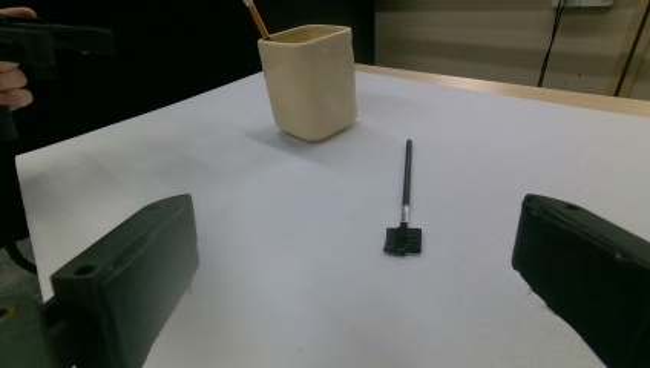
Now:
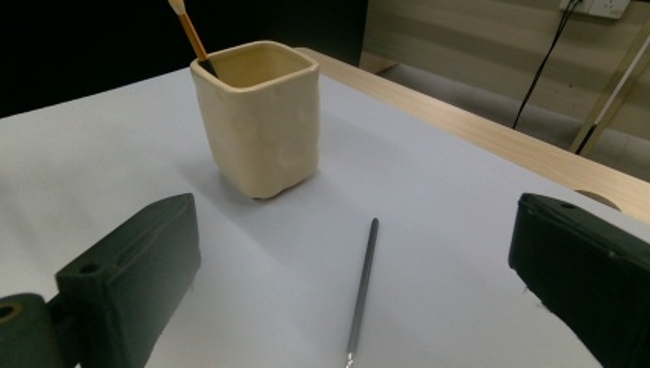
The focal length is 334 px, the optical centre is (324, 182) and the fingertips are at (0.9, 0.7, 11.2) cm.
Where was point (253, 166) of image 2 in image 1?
[310, 108]
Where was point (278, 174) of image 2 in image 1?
[329, 114]
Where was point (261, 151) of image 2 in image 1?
[315, 93]
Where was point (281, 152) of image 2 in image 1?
[330, 96]
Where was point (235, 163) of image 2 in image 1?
[293, 111]
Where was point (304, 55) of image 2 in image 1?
[338, 26]
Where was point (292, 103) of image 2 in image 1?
[335, 55]
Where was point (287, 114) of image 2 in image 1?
[332, 64]
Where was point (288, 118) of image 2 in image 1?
[334, 68]
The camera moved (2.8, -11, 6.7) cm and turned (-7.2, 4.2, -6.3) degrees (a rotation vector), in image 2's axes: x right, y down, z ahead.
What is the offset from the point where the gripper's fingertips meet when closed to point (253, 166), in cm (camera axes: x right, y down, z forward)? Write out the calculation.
Same point in image 1: (310, 108)
Lens distortion: small
With the camera's turn undone = (310, 108) rotated by (7.2, -4.2, 6.3) degrees = (295, 59)
Parallax in y = 59 - 166 = -107 px
Pixels from centre = 59 - 182 = -123 px
Depth = (focal length * move down - pixels from centre * move ahead) / parallax = (334 * (-11) - (-123) * 6.7) / (-107) = (-3674 - (-824.1)) / (-107) = -2849.9 / (-107) = 26.6 cm
Right of the camera = (x - centre x) * depth / focal length = (253 - 324) * 26.6 / 334 = -5.7 cm
Down from the camera = (y - centre y) * depth / focal length = (166 - 182) * 26.6 / 334 = -1.3 cm
From the fingertips = (right, down, depth) - fingertips = (-5.7, -1.3, 26.6) - (0.9, 0.7, 11.2) = (-6.6, -2.0, 15.4) cm
Would closing now pinch that exact spot? no
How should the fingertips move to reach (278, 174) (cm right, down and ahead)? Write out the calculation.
Same point in image 1: (329, 114)
Lens distortion: small
With the camera's turn undone = (329, 114) rotated by (7.2, -4.2, 6.3) degrees = (314, 69)
Parallax in y = 69 - 174 = -105 px
Pixels from centre = 69 - 182 = -113 px
Depth = (focal length * move down - pixels from centre * move ahead) / parallax = (334 * (-11) - (-113) * 6.7) / (-105) = (-3674 - (-757.1)) / (-105) = -2916.9 / (-105) = 27.8 cm
Right of the camera = (x - centre x) * depth / focal length = (278 - 324) * 27.8 / 334 = -3.8 cm
Down from the camera = (y - centre y) * depth / focal length = (174 - 182) * 27.8 / 334 = -0.7 cm
From the fingertips = (right, down, depth) - fingertips = (-3.8, -0.7, 27.8) - (0.9, 0.7, 11.2) = (-4.7, -1.4, 16.6) cm
Would closing now pinch that exact spot? no
